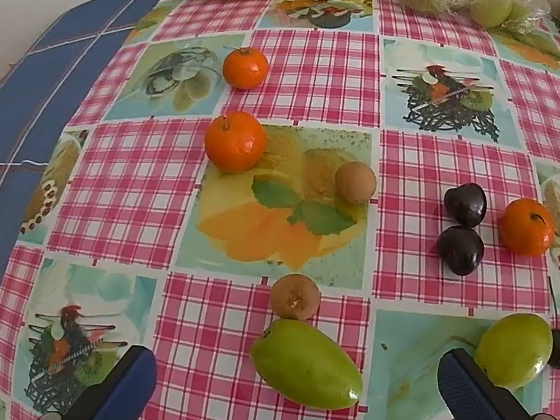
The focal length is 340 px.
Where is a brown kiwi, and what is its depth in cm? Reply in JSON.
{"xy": [296, 297], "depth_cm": 16.3}
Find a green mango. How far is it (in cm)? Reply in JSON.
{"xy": [296, 360], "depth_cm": 14.3}
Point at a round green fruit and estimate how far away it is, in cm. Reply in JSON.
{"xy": [513, 349], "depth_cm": 13.5}
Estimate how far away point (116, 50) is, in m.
0.305
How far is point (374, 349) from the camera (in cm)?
17.1
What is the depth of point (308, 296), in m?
0.165
